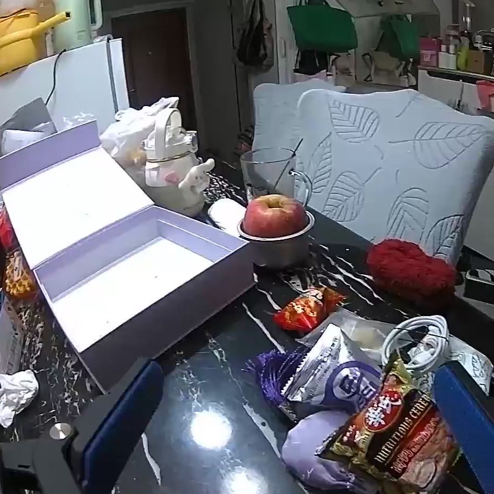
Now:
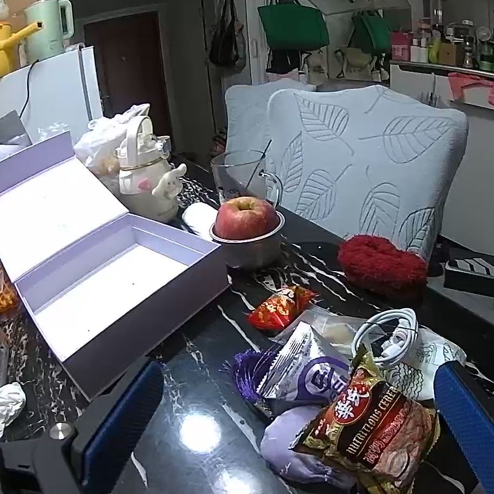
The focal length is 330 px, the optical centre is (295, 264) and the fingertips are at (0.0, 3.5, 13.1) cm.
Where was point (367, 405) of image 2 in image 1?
[399, 413]
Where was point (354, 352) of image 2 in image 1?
[385, 358]
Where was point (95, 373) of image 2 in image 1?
[112, 365]
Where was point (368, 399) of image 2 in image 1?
[400, 407]
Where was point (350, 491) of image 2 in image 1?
out of view
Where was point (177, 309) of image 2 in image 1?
[201, 305]
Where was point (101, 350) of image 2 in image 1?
[120, 342]
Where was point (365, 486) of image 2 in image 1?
out of view
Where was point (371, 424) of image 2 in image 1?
[401, 432]
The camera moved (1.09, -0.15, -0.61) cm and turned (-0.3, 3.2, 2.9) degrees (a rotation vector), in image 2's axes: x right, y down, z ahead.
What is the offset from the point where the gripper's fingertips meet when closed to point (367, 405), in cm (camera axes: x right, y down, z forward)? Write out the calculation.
Match in image 1: (399, 413)
Lens distortion: too large to triangulate
Estimated depth ≈ 17.1 cm
Right of the camera ≈ 4.1 cm
Down from the camera ≈ 8.0 cm
Offset = (right, down, depth) - fingertips = (4.1, 8.0, 17.1) - (0.0, 3.5, 13.1) = (4.1, 4.5, 4.0) cm
Between the fingers? no
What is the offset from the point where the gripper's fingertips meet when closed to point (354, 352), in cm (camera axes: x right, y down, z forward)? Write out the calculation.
Match in image 1: (385, 358)
Lens distortion: too large to triangulate
Estimated depth ≈ 24.9 cm
Right of the camera ≈ 4.6 cm
Down from the camera ≈ 6.9 cm
Offset = (right, down, depth) - fingertips = (4.6, 6.9, 24.9) - (0.0, 3.5, 13.1) = (4.6, 3.4, 11.8) cm
Between the fingers? no
